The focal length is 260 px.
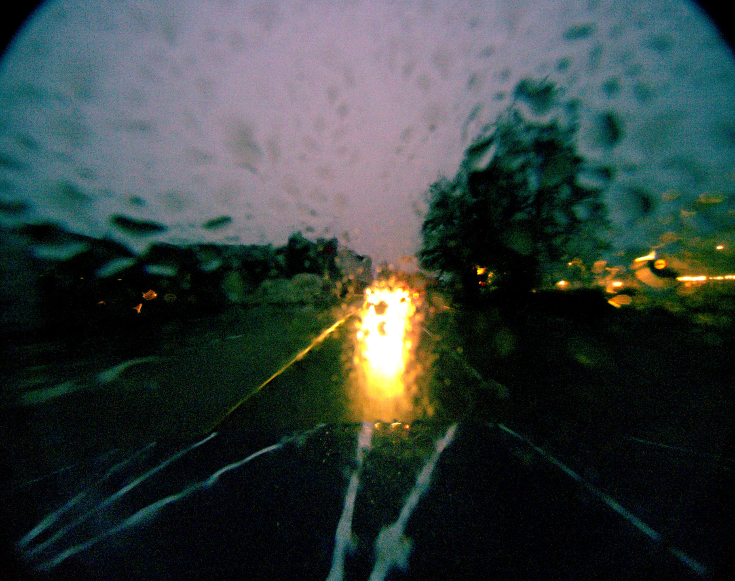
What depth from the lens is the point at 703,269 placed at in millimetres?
18116

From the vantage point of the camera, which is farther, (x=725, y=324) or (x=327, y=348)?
(x=725, y=324)

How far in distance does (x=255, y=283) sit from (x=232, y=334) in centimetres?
3000

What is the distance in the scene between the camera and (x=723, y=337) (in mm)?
8126

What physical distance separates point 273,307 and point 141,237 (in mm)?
22521

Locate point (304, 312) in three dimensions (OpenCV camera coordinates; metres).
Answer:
(-4.70, 1.40, 18.81)

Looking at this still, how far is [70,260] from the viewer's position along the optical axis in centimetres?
1068

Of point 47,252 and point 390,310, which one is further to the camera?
point 390,310

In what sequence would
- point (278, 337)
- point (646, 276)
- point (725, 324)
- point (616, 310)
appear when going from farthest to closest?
point (646, 276), point (616, 310), point (725, 324), point (278, 337)

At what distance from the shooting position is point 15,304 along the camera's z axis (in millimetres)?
8927

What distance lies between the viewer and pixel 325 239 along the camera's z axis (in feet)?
80.8

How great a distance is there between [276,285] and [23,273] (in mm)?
24522

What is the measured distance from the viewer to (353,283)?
54.1m

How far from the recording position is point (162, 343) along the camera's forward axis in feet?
27.0

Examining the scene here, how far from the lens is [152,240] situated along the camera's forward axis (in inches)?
1363

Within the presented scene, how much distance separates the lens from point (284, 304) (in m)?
30.4

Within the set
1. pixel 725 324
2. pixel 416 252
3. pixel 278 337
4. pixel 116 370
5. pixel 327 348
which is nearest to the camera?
pixel 116 370

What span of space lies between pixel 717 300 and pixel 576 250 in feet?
23.6

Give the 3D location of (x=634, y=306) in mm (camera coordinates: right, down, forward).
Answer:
(18076, 876, 17549)

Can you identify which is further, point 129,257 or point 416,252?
point 416,252

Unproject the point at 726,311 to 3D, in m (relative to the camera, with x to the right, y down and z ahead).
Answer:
(20.24, 1.03, 14.61)

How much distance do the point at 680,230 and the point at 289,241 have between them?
3651 cm

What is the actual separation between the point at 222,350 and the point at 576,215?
2109 cm
